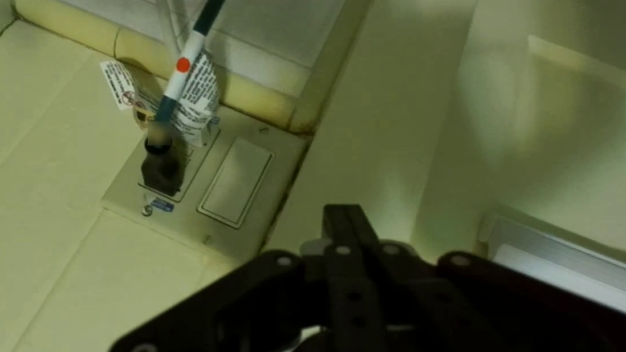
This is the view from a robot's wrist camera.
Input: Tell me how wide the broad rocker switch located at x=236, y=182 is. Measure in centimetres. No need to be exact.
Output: 3 centimetres
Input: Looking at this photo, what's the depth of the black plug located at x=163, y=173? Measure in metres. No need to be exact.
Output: 0.27 metres
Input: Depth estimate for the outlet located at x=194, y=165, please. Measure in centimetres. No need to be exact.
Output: 30 centimetres
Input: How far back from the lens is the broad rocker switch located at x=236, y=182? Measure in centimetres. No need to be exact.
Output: 30 centimetres
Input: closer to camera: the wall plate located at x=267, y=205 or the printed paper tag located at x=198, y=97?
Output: the printed paper tag
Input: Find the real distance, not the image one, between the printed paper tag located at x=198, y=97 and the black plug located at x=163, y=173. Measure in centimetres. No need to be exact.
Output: 5 centimetres
